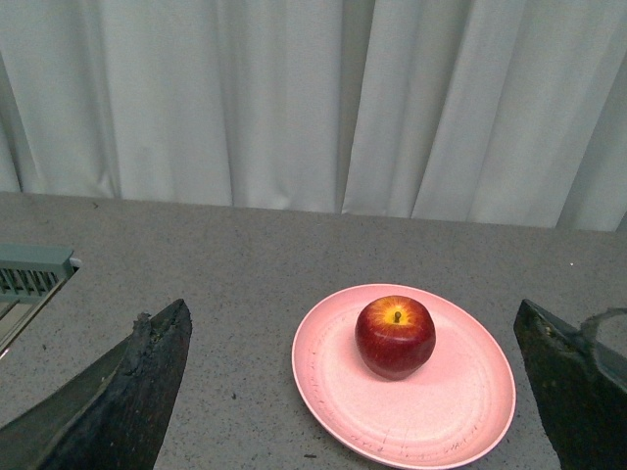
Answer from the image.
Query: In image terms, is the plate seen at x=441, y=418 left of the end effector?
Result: nope
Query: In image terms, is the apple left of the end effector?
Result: nope
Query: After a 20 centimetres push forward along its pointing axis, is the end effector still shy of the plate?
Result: nope
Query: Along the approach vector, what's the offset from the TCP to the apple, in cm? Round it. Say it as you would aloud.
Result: twenty centimetres
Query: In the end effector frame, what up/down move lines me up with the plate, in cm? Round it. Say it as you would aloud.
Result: down: twenty-seven centimetres
